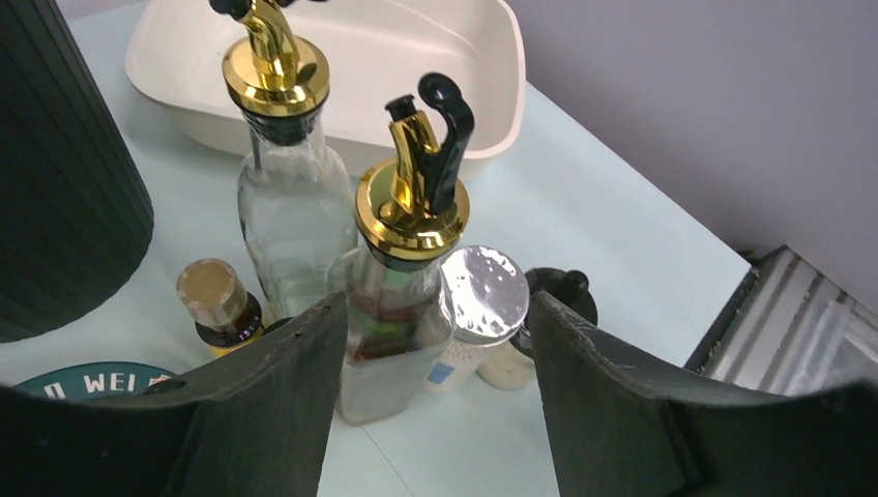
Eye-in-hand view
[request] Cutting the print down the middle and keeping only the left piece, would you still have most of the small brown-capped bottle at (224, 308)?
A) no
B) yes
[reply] B
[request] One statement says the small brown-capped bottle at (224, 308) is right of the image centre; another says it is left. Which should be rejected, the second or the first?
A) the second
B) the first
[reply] B
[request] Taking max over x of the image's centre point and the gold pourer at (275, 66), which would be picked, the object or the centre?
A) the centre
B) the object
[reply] A
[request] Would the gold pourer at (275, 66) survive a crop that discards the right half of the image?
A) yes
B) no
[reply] A
